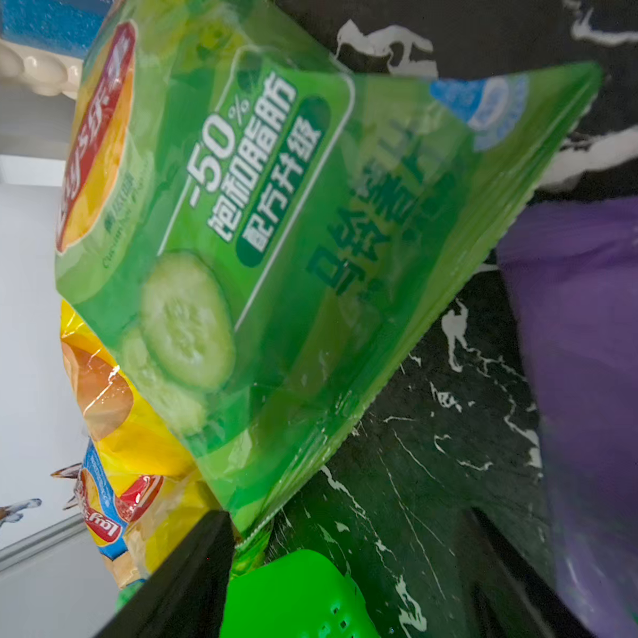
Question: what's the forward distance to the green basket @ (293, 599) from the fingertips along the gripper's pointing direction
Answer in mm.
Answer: Something like 36mm.

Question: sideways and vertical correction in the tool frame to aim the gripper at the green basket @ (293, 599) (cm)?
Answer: It's 2.5cm left and 10.1cm down in the gripper's frame.

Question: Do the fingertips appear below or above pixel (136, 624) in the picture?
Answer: The fingertips appear above pixel (136, 624) in the picture.

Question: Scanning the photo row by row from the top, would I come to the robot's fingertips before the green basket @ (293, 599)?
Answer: Yes.

